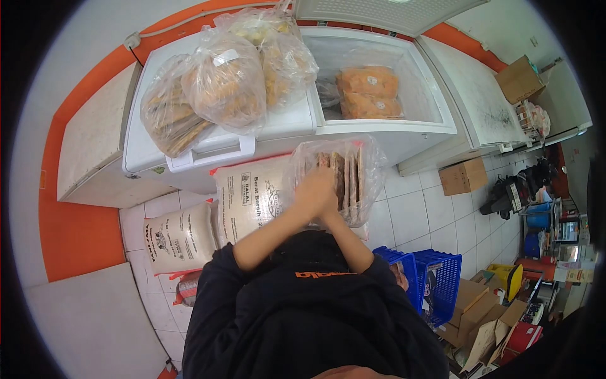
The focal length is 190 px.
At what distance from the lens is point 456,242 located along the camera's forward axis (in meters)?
1.52

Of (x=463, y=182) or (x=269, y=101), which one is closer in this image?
(x=269, y=101)

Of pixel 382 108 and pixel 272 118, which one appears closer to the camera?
pixel 272 118

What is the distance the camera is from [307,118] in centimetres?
54.4

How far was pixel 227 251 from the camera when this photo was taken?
0.33 meters

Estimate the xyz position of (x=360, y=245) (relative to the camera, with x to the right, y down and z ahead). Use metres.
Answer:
(0.117, 0.100, 0.403)

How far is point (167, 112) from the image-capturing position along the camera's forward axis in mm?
376

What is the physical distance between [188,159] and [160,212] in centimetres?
109.7

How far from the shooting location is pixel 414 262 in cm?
107.4

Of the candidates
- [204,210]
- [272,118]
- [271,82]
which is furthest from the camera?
[204,210]

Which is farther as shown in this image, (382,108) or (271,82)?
(382,108)

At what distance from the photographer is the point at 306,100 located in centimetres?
54.8

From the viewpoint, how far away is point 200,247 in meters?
0.88

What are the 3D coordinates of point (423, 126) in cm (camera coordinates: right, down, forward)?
(50.6, -31.5, 68.9)

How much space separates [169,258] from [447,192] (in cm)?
224.2

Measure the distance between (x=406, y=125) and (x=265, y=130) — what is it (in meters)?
0.57

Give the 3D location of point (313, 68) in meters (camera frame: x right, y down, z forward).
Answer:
(0.017, -0.345, 0.427)

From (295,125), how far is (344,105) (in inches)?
25.13

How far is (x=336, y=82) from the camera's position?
105.8cm

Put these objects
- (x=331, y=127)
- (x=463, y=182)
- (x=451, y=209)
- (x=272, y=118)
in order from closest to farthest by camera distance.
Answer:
1. (x=272, y=118)
2. (x=331, y=127)
3. (x=463, y=182)
4. (x=451, y=209)

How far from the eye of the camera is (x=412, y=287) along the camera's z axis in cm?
113.8

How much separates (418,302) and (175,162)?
1.56 metres

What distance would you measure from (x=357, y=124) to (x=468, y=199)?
1.82 meters
